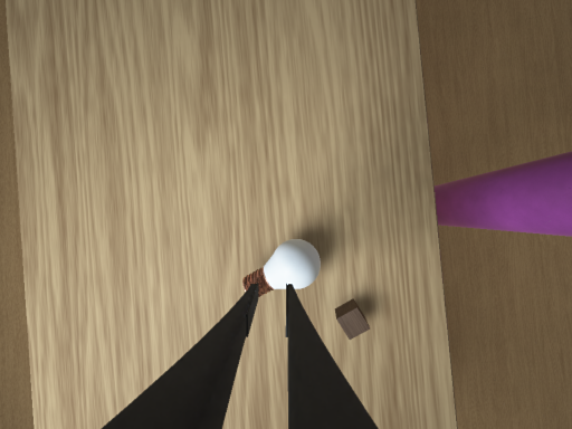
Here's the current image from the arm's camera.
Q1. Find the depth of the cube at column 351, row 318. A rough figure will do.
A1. 206 millimeters

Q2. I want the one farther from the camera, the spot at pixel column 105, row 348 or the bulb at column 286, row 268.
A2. the spot at pixel column 105, row 348

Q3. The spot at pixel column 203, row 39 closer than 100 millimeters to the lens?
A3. no

